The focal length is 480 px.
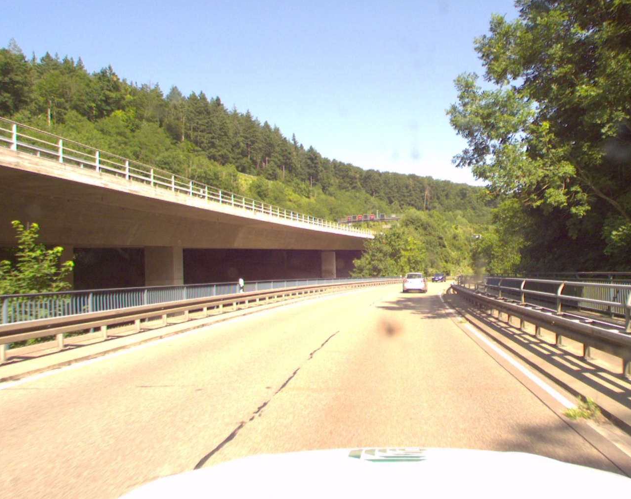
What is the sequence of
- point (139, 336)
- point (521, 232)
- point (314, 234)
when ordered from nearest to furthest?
point (139, 336), point (521, 232), point (314, 234)

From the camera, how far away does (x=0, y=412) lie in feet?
18.5

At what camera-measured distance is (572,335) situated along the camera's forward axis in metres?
6.70

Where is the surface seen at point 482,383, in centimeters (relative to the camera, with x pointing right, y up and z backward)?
(234, -183, -634)

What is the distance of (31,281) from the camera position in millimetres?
11831

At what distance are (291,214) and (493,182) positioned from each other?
44760mm

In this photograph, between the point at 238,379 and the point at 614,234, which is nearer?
the point at 238,379

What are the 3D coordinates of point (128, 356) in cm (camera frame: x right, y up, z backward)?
(-331, -192, -922)

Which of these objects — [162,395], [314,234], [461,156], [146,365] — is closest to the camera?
[162,395]

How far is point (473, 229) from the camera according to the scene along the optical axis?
53809mm

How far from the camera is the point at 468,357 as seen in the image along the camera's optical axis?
27.3 ft

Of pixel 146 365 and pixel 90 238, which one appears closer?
pixel 146 365

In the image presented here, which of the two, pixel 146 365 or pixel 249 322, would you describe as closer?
pixel 146 365

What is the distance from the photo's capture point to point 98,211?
30772 millimetres

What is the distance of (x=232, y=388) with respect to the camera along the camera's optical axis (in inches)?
251

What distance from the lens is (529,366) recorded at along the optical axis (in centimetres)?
721

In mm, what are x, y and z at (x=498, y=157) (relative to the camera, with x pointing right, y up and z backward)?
(5241, 2571, -13168)

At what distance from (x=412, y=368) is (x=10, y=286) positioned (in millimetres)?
9229

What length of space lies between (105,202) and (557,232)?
82.6 feet

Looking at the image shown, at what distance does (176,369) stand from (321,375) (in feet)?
7.81

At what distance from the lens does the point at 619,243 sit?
12.6m

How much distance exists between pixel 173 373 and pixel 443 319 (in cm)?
998

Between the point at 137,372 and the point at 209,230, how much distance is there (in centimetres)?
3844
